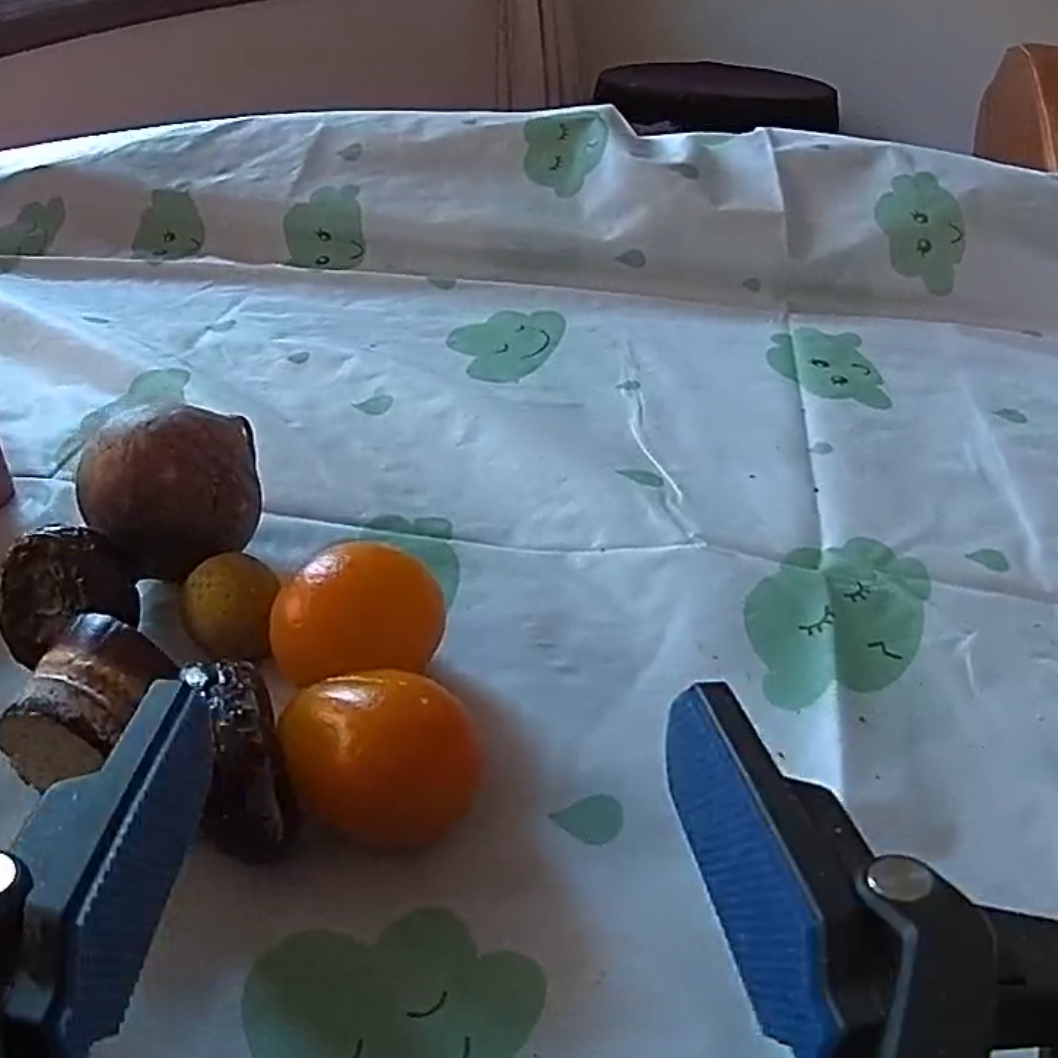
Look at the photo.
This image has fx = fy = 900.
If the image centre were the origin and the x-axis pointed left, would the dark wrinkled fruit @ (62, 575)'s x value be positive or negative?
Answer:
Positive.
If the image is given a quarter turn clockwise, would the dark wrinkled fruit @ (62, 575) end up below or above the orange @ (378, 746)?
Answer:
Above.
